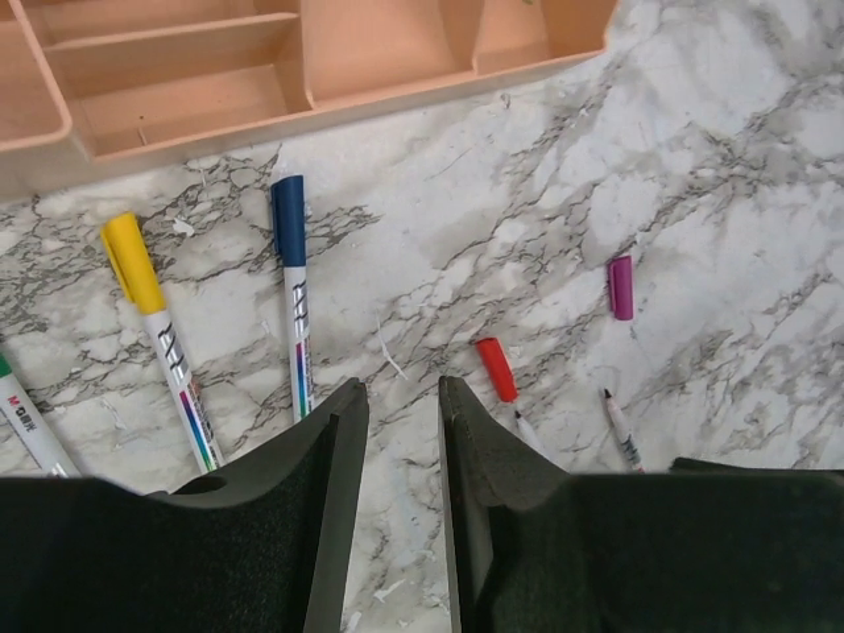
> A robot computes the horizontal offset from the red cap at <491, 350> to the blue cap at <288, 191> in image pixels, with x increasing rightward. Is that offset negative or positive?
negative
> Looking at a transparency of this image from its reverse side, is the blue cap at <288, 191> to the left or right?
right
